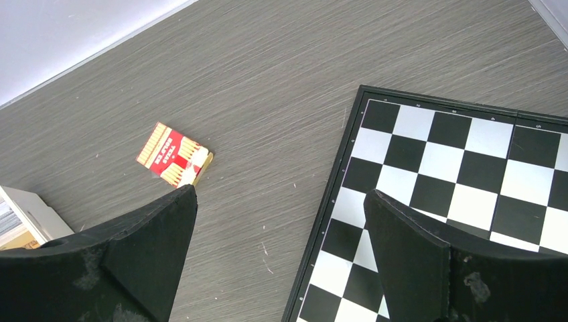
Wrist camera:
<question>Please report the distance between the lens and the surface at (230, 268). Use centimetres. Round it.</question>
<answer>35 cm.</answer>
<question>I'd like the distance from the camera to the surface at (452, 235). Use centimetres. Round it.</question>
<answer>8 cm.</answer>
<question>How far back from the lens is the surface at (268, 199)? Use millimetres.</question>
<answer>361 mm.</answer>
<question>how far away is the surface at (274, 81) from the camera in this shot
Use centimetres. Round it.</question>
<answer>41 cm.</answer>
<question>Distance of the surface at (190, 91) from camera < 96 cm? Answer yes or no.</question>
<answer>Yes.</answer>
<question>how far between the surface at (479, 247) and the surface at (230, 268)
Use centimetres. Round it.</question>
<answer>32 cm.</answer>
